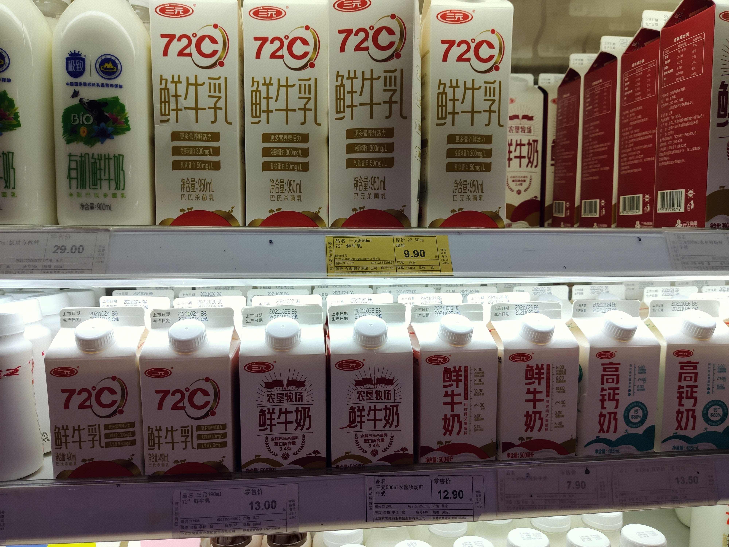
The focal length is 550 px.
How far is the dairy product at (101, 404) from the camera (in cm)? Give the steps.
Endpoints: (95, 307), (95, 478)
Actual span ≈ 15.0 cm
Apparent span = 478 − 307 = 171 px
Distance = focal length × actual span / apparent span = 550 × 15.0 / 171 = 48.2 cm
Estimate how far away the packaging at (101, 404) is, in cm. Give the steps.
Endpoints: (95, 307), (95, 478)
Actual span ≈ 15.0 cm
Apparent span = 478 − 307 = 171 px
Distance = focal length × actual span / apparent span = 550 × 15.0 / 171 = 48.2 cm
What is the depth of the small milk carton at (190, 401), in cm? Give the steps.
Endpoints: (190, 308), (190, 473)
Actual span ≈ 14.5 cm
Apparent span = 473 − 308 = 165 px
Distance = focal length × actual span / apparent span = 550 × 14.5 / 165 = 48.3 cm
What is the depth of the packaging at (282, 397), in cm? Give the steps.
Endpoints: (281, 305), (282, 469)
Actual span ≈ 14.8 cm
Apparent span = √((282 − 281)² + (469 − 305)²) = 164 px
Distance = focal length × actual span / apparent span = 550 × 14.8 / 164 = 49.6 cm
